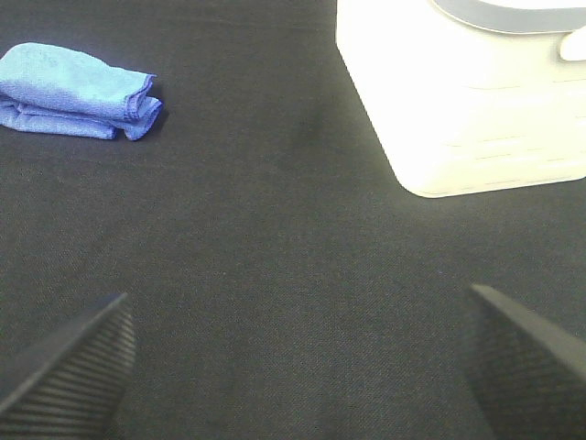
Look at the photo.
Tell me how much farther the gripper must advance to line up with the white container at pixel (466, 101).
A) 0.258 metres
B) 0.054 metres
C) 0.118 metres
A
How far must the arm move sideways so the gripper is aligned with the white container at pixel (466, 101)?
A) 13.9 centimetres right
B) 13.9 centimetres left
A
